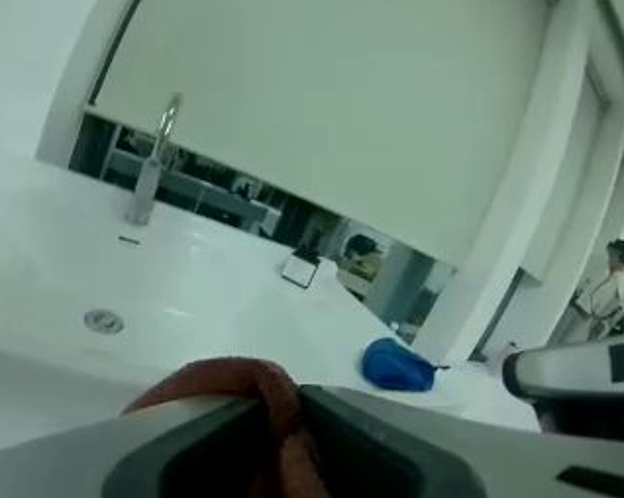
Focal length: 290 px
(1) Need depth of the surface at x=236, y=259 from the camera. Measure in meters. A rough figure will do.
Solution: 0.61 m
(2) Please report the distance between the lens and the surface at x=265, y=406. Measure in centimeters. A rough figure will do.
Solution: 10 cm
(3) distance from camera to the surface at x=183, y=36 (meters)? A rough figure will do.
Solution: 0.62 m
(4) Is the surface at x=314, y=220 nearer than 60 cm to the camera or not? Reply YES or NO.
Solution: NO
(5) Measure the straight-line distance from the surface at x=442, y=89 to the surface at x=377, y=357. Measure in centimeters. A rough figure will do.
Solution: 101 cm
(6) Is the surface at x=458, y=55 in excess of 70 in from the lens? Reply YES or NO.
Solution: NO
